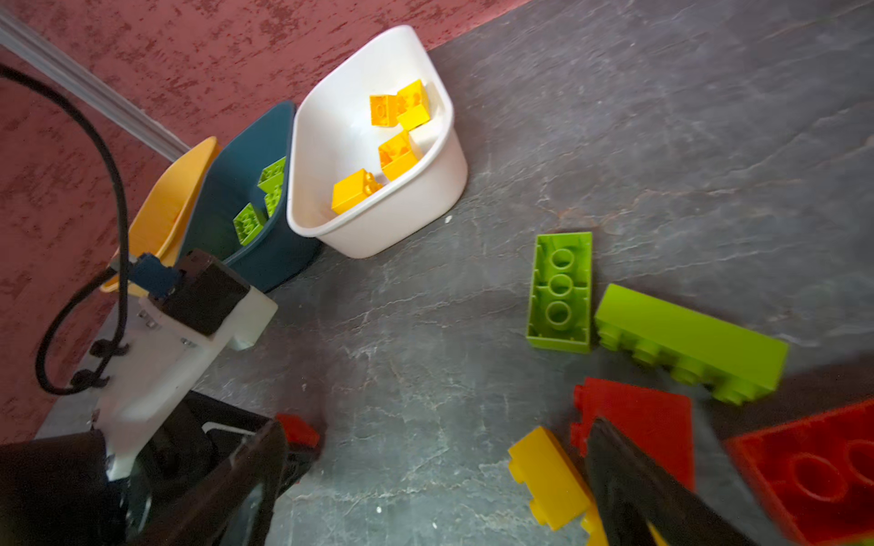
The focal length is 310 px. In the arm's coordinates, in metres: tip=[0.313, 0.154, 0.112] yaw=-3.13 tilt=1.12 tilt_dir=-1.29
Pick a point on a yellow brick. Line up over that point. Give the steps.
Yellow brick: at (541, 467)
Where the gripper would land: (502, 455)
Offset right in the image ≈ 0.019 m
Offset up in the image ≈ -0.005 m
Image right, in the arm's axes = (cos(yaw), sin(yaw)) = (cos(-3.13), sin(-3.13)) = (-1.000, -0.012)
Image up, in the arm's axes = (-sin(yaw), cos(yaw)) = (0.012, -1.000)
Move = offset right × image right + offset up × image up = 0.019 × (-1.000, -0.012) + (-0.005) × (0.012, -1.000) = (-0.019, 0.005) m
Target = tip + move = (0.313, 0.154) + (-0.019, 0.005) = (0.294, 0.159) m
Length of the move = √((-0.019)² + 0.005²) = 0.01965 m
Lined up before the move (within 0.02 m)? 0.01965 < 0.02, so yes
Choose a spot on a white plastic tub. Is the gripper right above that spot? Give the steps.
White plastic tub: at (335, 139)
Where the gripper would land: (502, 455)
Offset right in the image ≈ -0.171 m
Offset up in the image ≈ 0.335 m
Image right, in the arm's axes = (cos(yaw), sin(yaw)) = (cos(-3.13), sin(-3.13)) = (-1.000, -0.012)
Image up, in the arm's axes = (-sin(yaw), cos(yaw)) = (0.012, -1.000)
Move = offset right × image right + offset up × image up = -0.171 × (-1.000, -0.012) + 0.335 × (0.012, -1.000) = (0.175, -0.333) m
Target = tip + move = (0.313, 0.154) + (0.175, -0.333) = (0.488, -0.179) m
Length of the move = √(0.175² + (-0.333)²) = 0.376 m
Lined up (within 0.02 m)? 0.376 ≥ 0.02, so no
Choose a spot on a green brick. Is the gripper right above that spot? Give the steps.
Green brick: at (714, 353)
Where the gripper would land: (502, 455)
Offset right in the image ≈ 0.095 m
Offset up in the image ≈ 0.030 m
Image right, in the arm's axes = (cos(yaw), sin(yaw)) = (cos(-3.13), sin(-3.13)) = (-1.000, -0.012)
Image up, in the arm's axes = (-sin(yaw), cos(yaw)) = (0.012, -1.000)
Move = offset right × image right + offset up × image up = 0.095 × (-1.000, -0.012) + 0.030 × (0.012, -1.000) = (-0.095, -0.031) m
Target = tip + move = (0.313, 0.154) + (-0.095, -0.031) = (0.218, 0.123) m
Length of the move = √((-0.095)² + (-0.031)²) = 0.100 m
Lined up (within 0.02 m)? 0.100 ≥ 0.02, so no
